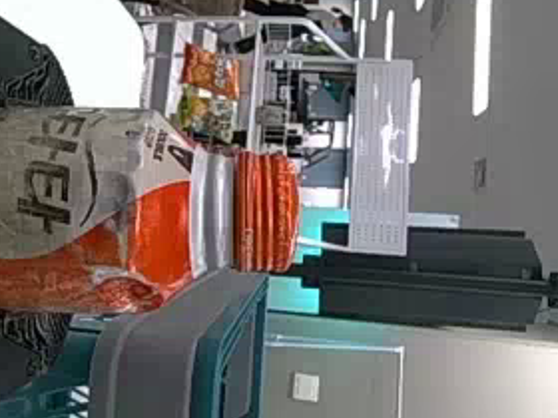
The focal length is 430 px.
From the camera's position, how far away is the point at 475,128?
14.398 feet

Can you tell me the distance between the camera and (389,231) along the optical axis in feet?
5.006

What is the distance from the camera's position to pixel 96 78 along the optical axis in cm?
58.3

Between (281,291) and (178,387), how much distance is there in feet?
6.912

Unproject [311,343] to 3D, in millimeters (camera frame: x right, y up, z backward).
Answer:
(145, -618, -2008)

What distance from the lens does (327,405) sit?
2187 mm

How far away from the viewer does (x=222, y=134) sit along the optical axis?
157.0 centimetres

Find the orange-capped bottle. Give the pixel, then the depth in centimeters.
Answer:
(8,192), 11.4 centimeters

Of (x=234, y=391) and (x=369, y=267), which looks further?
(x=369, y=267)

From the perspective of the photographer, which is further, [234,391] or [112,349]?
[234,391]

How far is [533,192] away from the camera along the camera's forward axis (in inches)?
129.18

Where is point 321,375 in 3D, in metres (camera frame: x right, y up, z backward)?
(0.209, -0.838, -2.202)

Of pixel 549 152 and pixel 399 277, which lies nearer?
pixel 399 277

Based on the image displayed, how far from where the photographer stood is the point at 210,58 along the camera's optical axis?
1538 millimetres

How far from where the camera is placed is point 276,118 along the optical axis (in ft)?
4.873

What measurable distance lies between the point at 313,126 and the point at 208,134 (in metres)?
7.000

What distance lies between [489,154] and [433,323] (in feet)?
9.652

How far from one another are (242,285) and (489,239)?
57.33 inches
